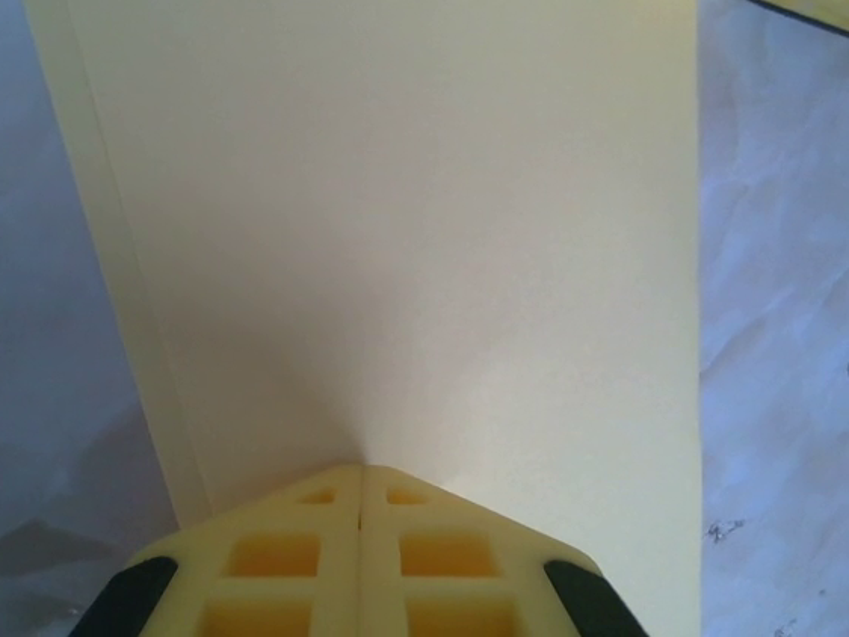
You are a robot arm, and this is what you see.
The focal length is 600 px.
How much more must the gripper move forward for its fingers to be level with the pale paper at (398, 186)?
11 mm.
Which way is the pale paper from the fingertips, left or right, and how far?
Right by 5 mm.
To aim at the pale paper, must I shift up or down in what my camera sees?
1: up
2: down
1: up
